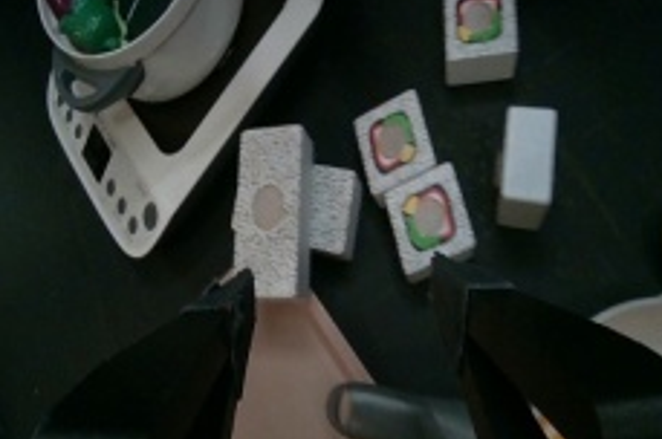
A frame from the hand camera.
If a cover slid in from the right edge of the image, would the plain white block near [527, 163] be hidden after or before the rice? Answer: before
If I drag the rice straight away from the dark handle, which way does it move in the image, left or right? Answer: left
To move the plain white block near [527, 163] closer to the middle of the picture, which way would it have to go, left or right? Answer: left
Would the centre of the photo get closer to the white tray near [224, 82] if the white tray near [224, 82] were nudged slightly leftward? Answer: no
